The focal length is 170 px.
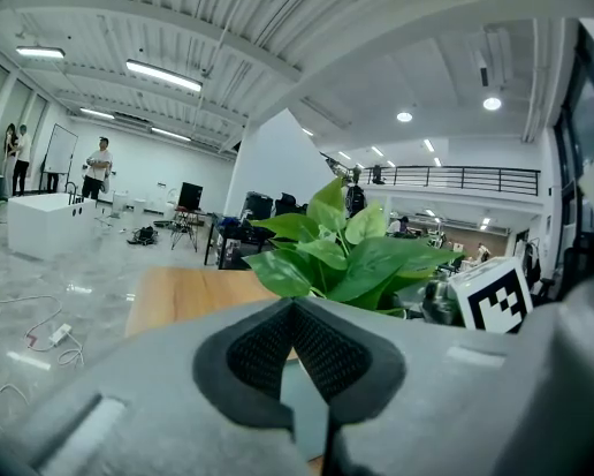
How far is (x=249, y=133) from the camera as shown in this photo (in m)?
2.93

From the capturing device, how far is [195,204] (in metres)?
2.98

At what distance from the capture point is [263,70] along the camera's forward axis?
5.514 ft

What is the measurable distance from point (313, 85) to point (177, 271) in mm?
2296

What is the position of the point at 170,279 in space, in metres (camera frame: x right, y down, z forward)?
(-0.549, 0.195, 0.664)

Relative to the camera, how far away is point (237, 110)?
9.426 ft

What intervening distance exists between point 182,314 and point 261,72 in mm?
2775

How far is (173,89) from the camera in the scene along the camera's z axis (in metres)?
2.11

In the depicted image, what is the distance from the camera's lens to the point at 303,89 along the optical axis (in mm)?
1704

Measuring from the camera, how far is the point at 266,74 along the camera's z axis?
1.75 metres

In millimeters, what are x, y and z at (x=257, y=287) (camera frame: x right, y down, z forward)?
(-192, 245, 834)

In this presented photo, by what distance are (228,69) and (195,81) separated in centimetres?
50.9

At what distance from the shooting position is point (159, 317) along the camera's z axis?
1.436ft

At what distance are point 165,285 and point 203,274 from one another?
0.681 feet

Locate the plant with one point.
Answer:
(347,258)
